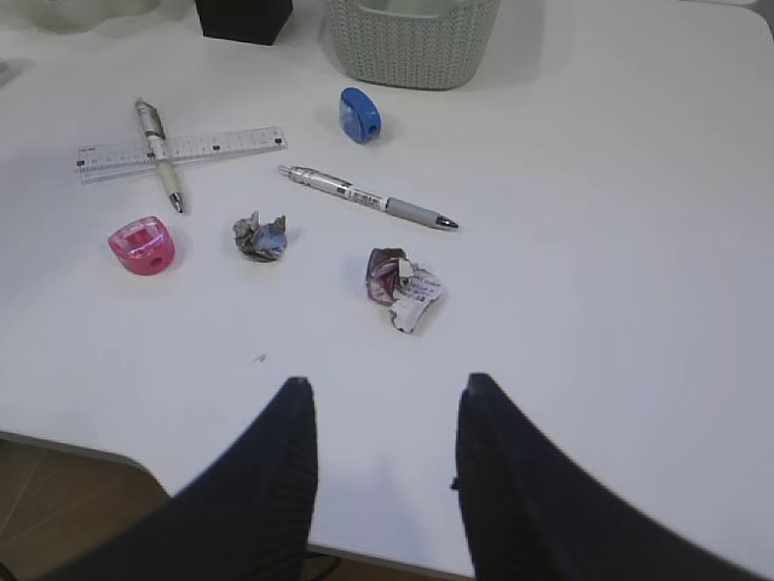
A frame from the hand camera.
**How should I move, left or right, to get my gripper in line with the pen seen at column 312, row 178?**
left

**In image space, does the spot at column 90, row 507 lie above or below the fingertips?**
below

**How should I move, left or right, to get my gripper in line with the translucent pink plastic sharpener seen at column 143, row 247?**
left

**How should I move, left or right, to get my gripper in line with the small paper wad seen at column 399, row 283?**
right

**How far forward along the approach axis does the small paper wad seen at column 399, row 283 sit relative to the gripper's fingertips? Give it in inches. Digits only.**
9.9

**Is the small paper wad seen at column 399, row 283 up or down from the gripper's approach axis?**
down

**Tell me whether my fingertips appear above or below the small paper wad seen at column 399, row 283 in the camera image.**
below

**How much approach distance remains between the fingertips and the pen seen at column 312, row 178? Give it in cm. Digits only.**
34.8

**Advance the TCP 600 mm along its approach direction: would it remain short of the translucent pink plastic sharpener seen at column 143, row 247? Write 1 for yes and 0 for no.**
0

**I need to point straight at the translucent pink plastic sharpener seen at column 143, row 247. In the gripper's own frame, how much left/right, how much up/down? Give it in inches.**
left by 6.2 / down by 3.2

